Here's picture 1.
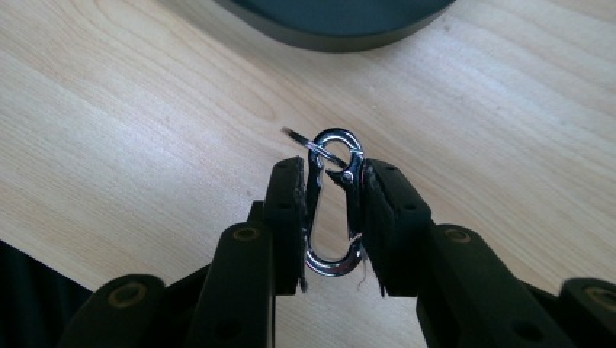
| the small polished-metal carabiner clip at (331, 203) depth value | 0.164 m |
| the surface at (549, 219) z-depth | 0.162 m |
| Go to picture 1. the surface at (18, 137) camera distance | 0.164 m |
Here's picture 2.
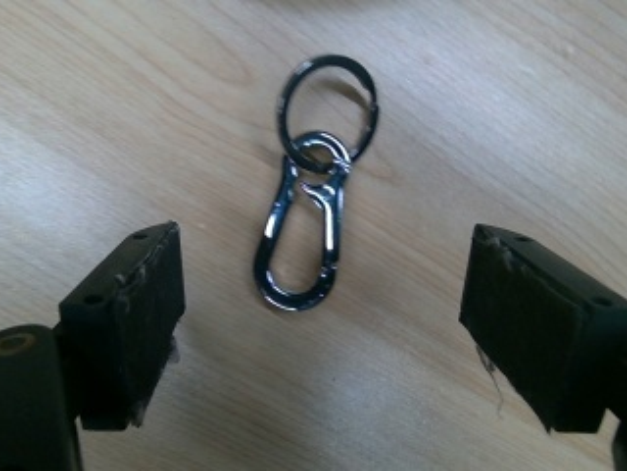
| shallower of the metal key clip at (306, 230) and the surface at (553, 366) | the surface at (553, 366) |
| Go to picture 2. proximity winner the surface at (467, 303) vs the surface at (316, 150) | the surface at (467, 303) |
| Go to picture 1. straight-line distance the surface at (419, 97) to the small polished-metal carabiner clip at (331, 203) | 0.068 m |
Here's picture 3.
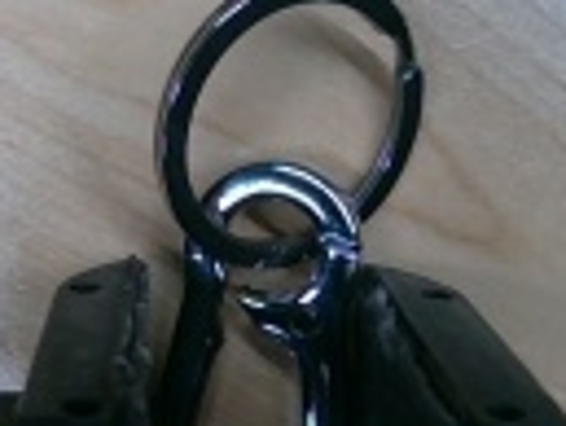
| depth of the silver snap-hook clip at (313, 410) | 0.097 m |
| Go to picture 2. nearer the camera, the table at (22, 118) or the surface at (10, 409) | the surface at (10, 409) |
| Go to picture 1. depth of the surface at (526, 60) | 0.150 m |
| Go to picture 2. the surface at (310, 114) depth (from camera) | 0.118 m |
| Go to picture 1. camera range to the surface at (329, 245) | 0.168 m |
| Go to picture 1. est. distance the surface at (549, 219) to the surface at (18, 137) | 0.281 m |
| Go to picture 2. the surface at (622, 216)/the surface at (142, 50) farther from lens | the surface at (622, 216) |
